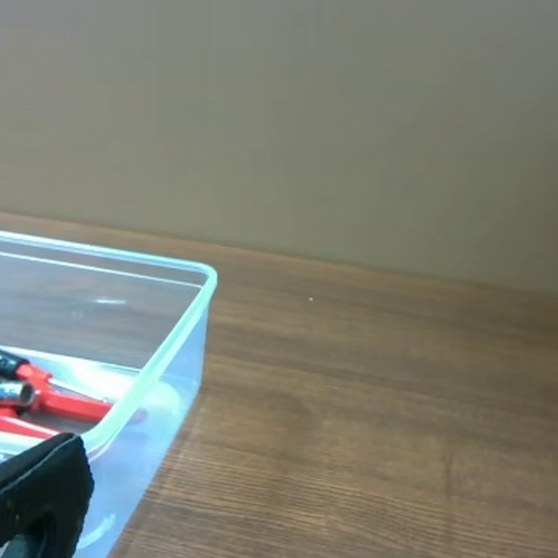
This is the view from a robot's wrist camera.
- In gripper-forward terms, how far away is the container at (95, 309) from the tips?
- 26.4 centimeters
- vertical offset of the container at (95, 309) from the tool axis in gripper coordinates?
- 11.0 centimeters down
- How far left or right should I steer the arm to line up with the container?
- 18.3 centimeters to the left
